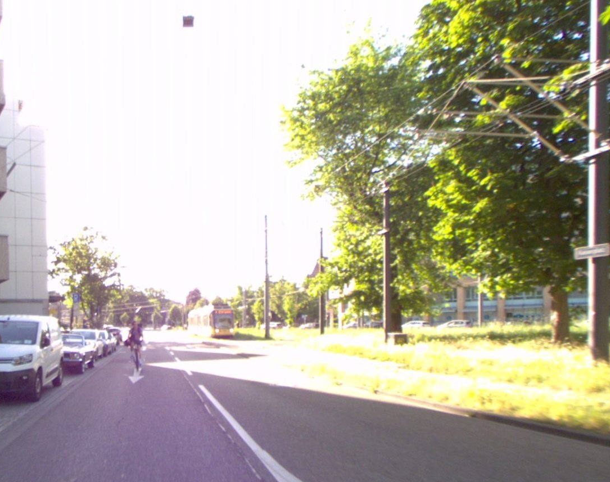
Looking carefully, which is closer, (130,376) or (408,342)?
(130,376)

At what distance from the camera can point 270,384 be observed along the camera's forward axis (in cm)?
1350

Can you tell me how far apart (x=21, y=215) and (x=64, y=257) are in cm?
2579

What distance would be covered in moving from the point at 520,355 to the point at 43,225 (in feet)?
102

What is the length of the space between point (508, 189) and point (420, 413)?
10353mm

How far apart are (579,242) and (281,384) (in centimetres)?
928

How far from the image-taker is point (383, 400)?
11.3 metres

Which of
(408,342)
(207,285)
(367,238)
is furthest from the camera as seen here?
(207,285)

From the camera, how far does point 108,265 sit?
54537 mm

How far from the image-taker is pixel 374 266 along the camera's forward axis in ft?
93.9

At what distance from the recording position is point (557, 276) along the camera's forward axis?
60.2 feet

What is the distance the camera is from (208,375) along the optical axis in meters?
15.4

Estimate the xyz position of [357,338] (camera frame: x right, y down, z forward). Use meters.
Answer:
(2.48, 5.23, 28.28)

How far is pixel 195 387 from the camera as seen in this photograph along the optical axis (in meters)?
12.5

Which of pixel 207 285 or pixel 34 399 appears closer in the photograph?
pixel 34 399

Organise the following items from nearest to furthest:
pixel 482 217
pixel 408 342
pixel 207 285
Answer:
pixel 482 217
pixel 408 342
pixel 207 285

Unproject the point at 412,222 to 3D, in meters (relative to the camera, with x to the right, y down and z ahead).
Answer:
(4.25, -0.61, 24.85)

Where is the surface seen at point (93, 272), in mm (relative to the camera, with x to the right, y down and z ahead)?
(-25355, 3372, 57834)

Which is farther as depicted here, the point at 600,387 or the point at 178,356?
the point at 178,356

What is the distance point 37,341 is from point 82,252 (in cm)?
4571

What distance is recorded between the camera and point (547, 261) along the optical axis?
62.7 ft

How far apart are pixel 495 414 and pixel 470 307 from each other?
270ft

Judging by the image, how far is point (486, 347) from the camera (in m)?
20.5
